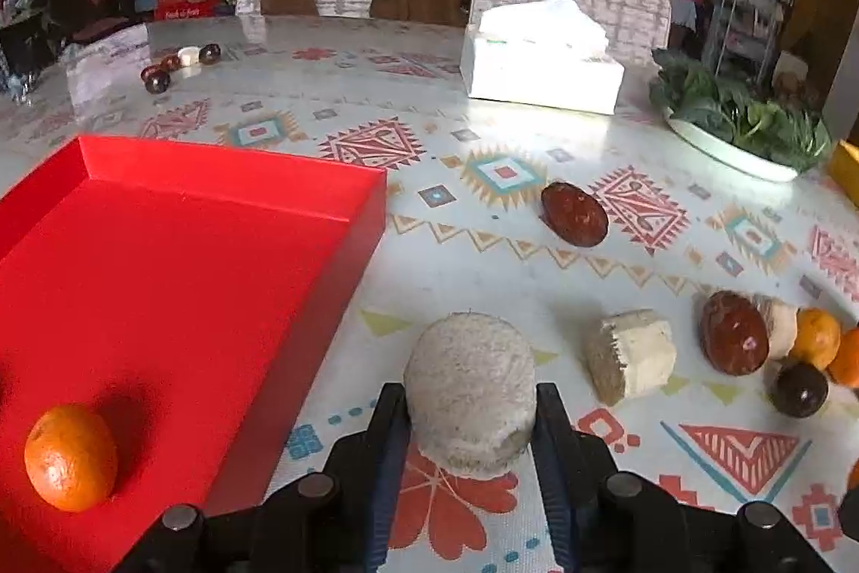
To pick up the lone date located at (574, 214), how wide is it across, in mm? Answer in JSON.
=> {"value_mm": 28}
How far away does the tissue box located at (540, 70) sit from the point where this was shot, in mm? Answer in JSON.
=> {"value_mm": 368}
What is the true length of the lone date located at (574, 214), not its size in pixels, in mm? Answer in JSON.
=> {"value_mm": 42}
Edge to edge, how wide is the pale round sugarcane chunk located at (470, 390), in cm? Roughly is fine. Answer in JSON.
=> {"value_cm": 3}
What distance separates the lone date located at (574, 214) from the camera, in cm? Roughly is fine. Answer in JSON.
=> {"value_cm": 23}
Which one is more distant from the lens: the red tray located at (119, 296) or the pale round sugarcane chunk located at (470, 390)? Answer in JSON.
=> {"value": "red tray"}
